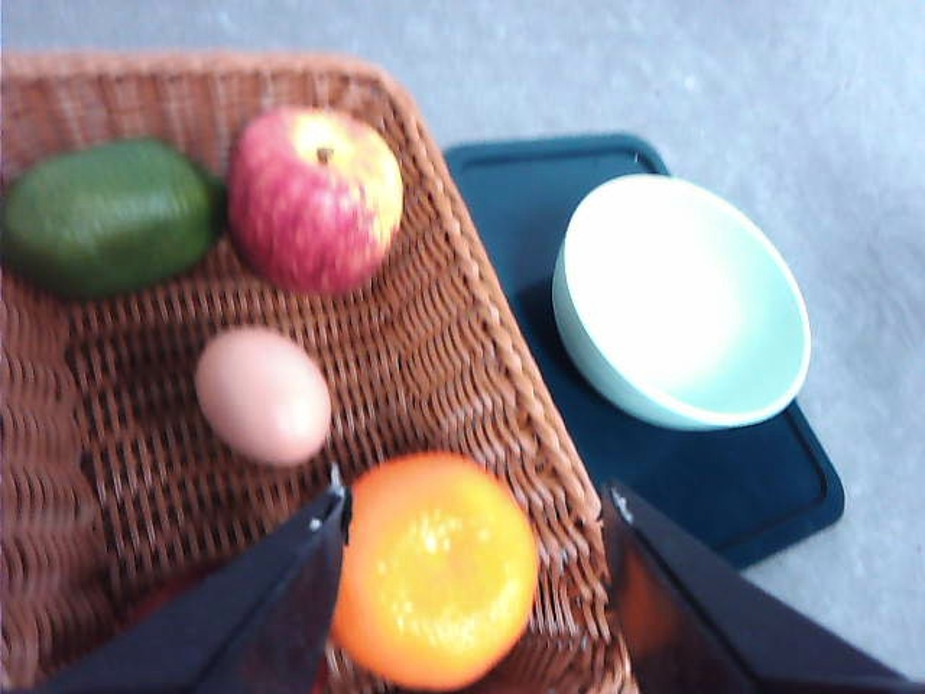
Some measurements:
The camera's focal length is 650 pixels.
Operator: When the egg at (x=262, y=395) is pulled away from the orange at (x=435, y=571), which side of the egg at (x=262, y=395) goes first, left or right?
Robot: left
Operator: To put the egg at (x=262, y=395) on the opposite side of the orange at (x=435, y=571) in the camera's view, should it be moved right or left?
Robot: right
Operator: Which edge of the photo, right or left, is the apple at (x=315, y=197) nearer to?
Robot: left
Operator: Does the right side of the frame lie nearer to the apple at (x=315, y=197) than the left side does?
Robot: no
